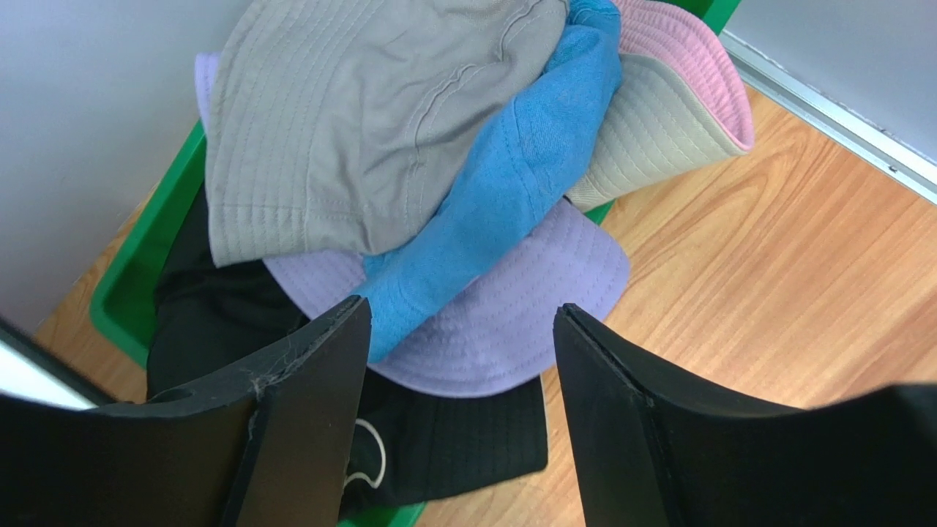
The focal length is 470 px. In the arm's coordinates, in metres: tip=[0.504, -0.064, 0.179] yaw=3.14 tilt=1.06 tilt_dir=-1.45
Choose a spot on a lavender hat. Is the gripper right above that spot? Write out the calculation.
Lavender hat: pixel (479, 348)
Where the gripper would land: (491, 322)
Error right in the image ~ -0.006 m
Error up in the image ~ -0.011 m
Image right, in the arm's axes = (cos(yaw), sin(yaw)) = (cos(3.14), sin(3.14)) = (-1.000, 0.002)
Image up, in the arm's axes = (-sin(yaw), cos(yaw)) = (-0.002, -1.000)
Move = error right * image right + error up * image up = -0.006 * (-1.000, 0.002) + (-0.011) * (-0.002, -1.000) = (0.006, 0.011) m
New position = tip + move = (0.504, -0.064) + (0.006, 0.011) = (0.510, -0.053) m
Length of the move = sqrt(0.006**2 + 0.011**2) = 0.013 m
Lined up (within 0.02 m)? 0.013 < 0.02, so yes
